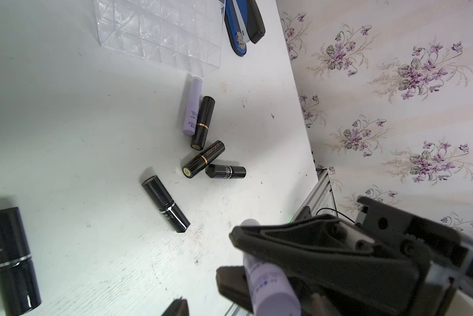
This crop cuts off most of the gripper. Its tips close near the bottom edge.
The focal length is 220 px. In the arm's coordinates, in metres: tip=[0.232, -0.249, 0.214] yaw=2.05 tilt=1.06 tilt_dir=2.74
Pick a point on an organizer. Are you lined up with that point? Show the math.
Organizer: pixel (165, 26)
Where the gripper would land if lowered vertically: (252, 308)
Error right in the image ≈ 0.072 m, after correcting for the viewing angle (in raw pixels, the point is left of the landing spot)
Error up in the image ≈ 0.278 m
Image right, in the arm's axes = (cos(yaw), sin(yaw)) = (cos(2.05), sin(2.05)) = (-0.461, 0.887)
Image up, in the arm's axes = (-sin(yaw), cos(yaw)) = (-0.887, -0.461)
Move = error right × image right + error up × image up = 0.072 × (-0.461, 0.887) + 0.278 × (-0.887, -0.461) = (-0.280, -0.064) m
Target = tip + move = (0.232, -0.249) + (-0.280, -0.064) = (-0.048, -0.313) m
Length of the move = √((-0.280)² + (-0.064)²) = 0.287 m
Lined up (within 0.02 m)? 0.287 ≥ 0.02, so no
